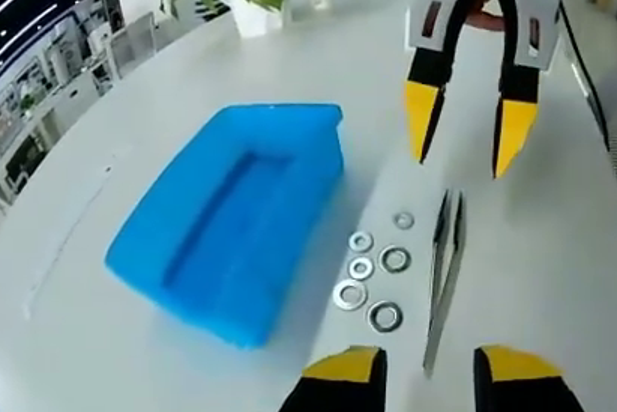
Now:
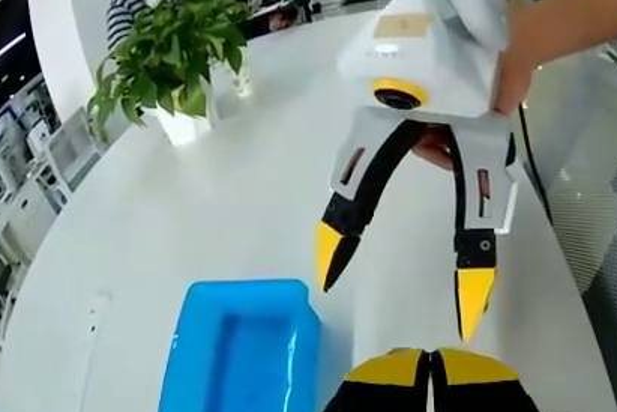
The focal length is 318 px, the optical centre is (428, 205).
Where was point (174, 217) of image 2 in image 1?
[224, 84]
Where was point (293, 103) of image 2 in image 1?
[368, 17]
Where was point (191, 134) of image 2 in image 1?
[261, 28]
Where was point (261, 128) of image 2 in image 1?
[332, 30]
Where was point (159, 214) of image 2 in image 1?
[210, 82]
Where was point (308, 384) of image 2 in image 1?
[307, 219]
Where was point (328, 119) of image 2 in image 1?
[400, 31]
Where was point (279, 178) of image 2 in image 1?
[341, 63]
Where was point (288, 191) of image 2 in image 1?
[347, 73]
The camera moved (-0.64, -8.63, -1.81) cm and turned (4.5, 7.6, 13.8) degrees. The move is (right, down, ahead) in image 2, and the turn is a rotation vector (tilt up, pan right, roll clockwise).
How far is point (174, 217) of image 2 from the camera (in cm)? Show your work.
In image 1: (224, 84)
Lens distortion: too large to triangulate
Depth by eye ≈ 36.1 cm
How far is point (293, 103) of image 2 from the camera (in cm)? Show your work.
In image 1: (368, 17)
Lens distortion: too large to triangulate
Depth by eye ≈ 59.1 cm
